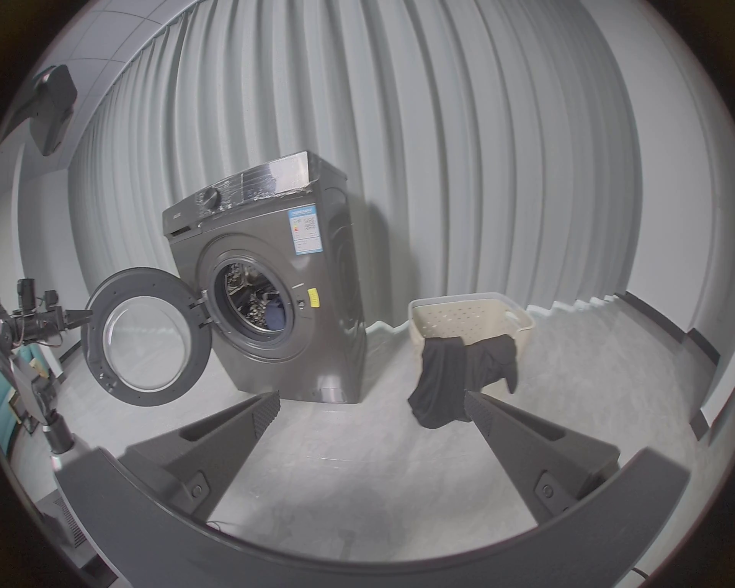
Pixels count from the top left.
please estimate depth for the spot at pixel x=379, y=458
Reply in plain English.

From the viewpoint of this photo, the spot at pixel x=379, y=458 is 0.521 meters away.

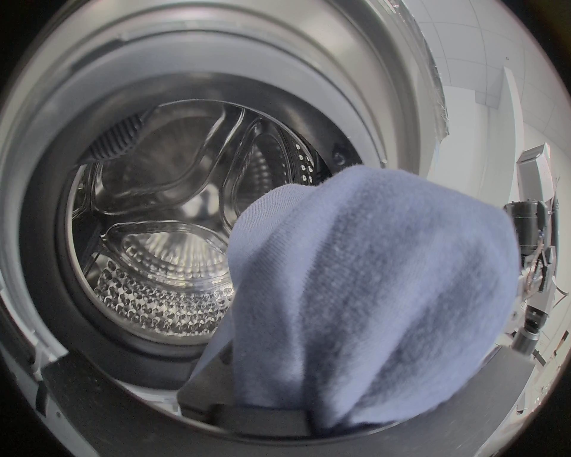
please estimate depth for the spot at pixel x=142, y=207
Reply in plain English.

From the viewpoint of this photo, the spot at pixel x=142, y=207 is 0.248 meters away.

